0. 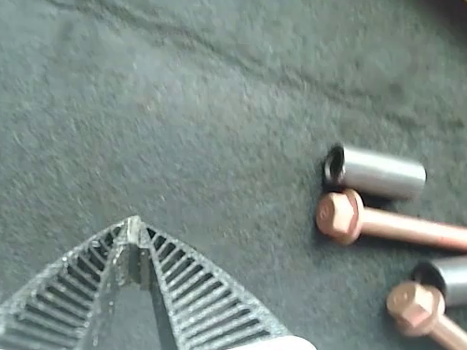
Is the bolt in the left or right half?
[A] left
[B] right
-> B
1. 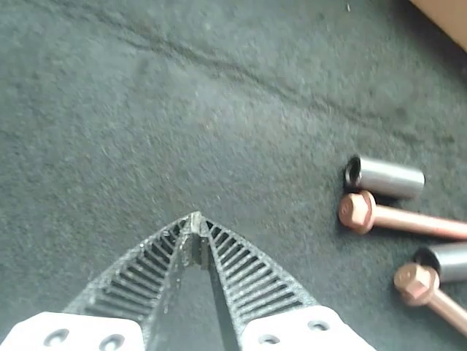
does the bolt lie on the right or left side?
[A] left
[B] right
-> B
